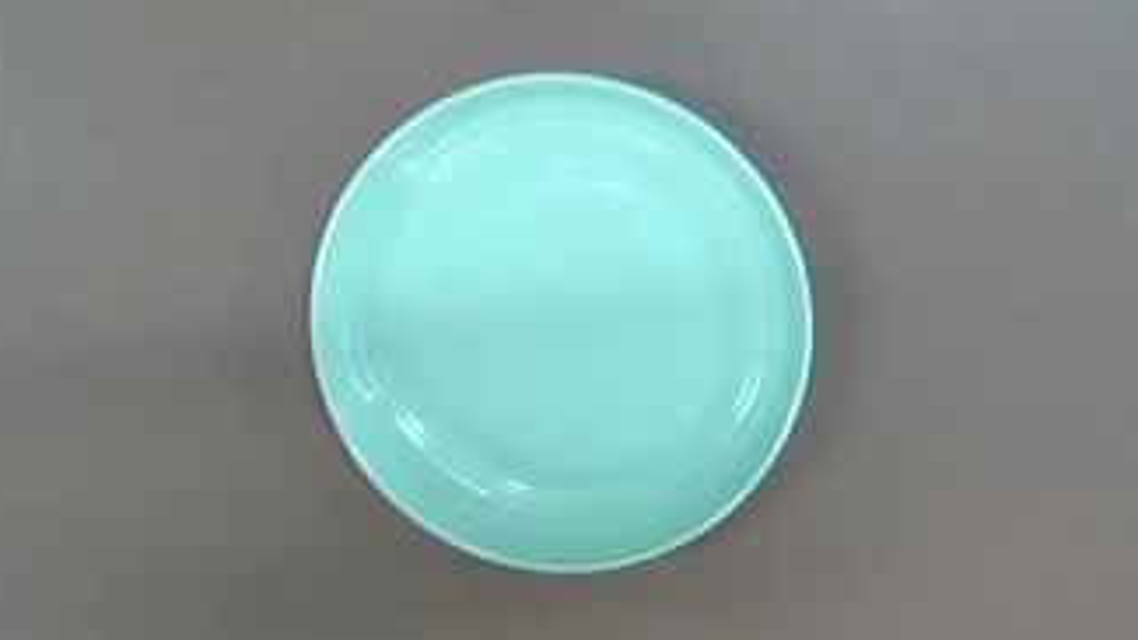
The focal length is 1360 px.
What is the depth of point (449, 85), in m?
0.538
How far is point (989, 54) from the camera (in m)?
0.527
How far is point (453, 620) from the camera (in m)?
0.591
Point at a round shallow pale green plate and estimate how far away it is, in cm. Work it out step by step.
Pixel: (558, 274)
Edge pixels: (313, 323), (810, 323)
Size in the image = 810 - 313 = 497 px
Actual size ≈ 19.7 cm
Depth = focal length × actual size / size in the image = 1360 × 19.7 / 497 = 53.9 cm
